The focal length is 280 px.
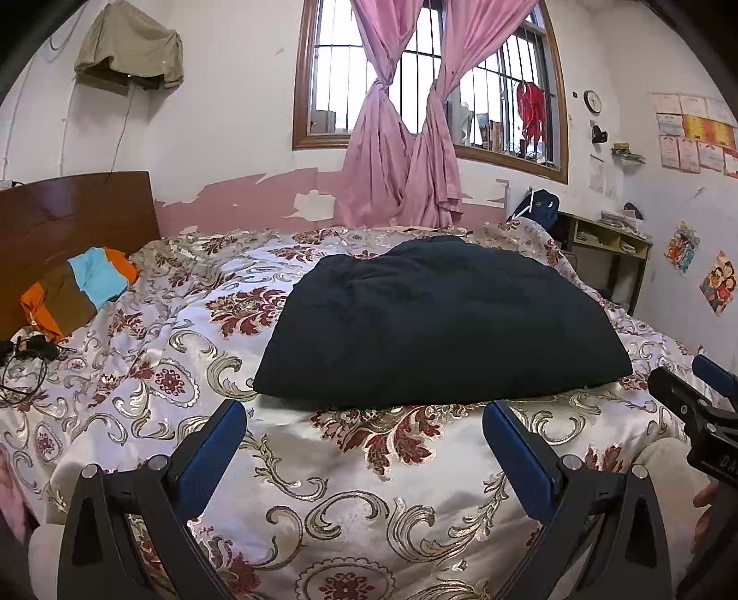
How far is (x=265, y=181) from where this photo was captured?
1.322 metres

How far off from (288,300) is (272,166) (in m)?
1.288

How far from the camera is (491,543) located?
186mm

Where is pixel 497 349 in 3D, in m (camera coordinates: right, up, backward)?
(0.144, -0.031, -0.286)

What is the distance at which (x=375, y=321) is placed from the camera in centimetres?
31.0

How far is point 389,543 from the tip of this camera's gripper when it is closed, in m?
0.165

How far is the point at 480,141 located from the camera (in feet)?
4.531

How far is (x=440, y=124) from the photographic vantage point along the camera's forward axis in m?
1.244

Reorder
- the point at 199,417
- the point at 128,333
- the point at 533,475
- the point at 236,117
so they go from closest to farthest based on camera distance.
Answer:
the point at 533,475
the point at 199,417
the point at 128,333
the point at 236,117

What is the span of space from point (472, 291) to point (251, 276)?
451 millimetres

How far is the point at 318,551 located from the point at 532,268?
0.476 metres

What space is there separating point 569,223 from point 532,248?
14.44 inches

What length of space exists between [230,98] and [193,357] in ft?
5.080

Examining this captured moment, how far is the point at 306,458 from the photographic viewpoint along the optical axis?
0.262m

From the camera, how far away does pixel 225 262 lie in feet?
2.408

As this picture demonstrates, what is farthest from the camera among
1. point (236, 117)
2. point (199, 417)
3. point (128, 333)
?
point (236, 117)

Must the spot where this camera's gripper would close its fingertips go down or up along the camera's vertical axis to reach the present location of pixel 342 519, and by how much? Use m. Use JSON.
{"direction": "down", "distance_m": 0.136}

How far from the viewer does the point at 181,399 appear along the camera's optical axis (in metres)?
0.276

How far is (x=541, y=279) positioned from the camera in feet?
1.225

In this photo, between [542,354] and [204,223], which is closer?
[542,354]

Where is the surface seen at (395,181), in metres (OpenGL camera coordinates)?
(0.152, 0.725, -1.343)

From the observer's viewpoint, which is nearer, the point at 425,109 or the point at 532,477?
the point at 532,477

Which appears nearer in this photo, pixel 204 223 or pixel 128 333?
pixel 128 333

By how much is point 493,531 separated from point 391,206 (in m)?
1.458

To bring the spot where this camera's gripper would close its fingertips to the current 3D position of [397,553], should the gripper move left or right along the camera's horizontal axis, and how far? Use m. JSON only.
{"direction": "right", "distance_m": 0.027}

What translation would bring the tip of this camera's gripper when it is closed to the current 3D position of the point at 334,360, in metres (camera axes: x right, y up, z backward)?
(-0.031, -0.005, -0.156)

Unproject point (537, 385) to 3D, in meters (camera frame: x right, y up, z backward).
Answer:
(0.204, -0.076, -0.287)
